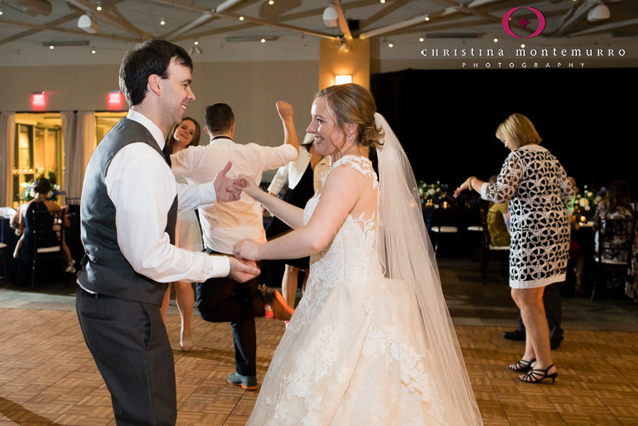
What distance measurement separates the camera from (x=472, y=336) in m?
4.68

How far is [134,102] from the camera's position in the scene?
175 cm

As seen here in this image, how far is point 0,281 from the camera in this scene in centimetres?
693

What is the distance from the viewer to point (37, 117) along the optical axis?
13.8 metres

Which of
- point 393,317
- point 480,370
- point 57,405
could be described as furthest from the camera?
point 480,370

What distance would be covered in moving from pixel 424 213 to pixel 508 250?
2.28 m

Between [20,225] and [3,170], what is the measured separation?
6769 mm

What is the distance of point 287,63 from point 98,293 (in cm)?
1070

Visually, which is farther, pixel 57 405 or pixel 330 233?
pixel 57 405

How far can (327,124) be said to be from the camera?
2178mm

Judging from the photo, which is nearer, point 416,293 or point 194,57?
point 416,293

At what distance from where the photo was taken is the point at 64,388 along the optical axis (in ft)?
11.1

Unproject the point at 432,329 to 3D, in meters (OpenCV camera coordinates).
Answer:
(0.45, 0.46, 2.26)

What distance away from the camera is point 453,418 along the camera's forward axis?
203cm

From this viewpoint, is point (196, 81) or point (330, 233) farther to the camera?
point (196, 81)

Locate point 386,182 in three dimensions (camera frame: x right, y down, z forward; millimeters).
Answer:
(274, -122, 2311)

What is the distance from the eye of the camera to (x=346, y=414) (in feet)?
6.17

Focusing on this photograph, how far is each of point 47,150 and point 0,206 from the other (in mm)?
3031

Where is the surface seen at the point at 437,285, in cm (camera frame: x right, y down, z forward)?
(48, 29, 232)

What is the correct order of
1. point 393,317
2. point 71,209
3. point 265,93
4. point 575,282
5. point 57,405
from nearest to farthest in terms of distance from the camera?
1. point 393,317
2. point 57,405
3. point 575,282
4. point 71,209
5. point 265,93

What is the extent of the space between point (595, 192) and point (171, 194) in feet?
34.3

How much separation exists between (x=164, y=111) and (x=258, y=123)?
33.7ft

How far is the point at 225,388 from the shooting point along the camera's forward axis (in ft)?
11.3
